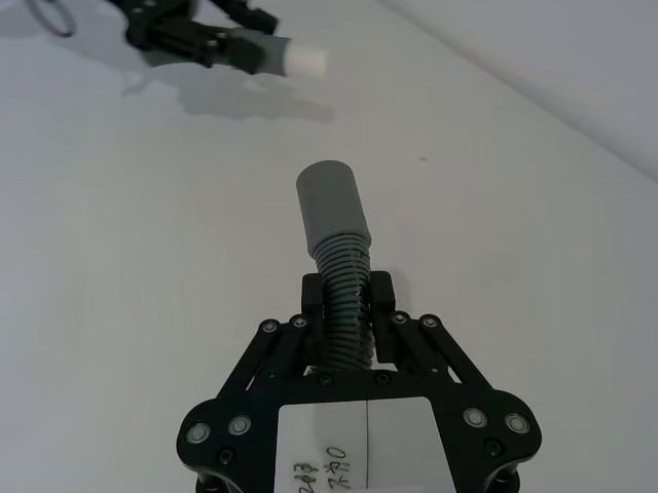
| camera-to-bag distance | no bag visible |
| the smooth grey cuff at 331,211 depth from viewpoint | 17.7 centimetres |
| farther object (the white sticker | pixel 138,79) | pixel 138,79 |
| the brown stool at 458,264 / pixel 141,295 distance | no brown stool visible |
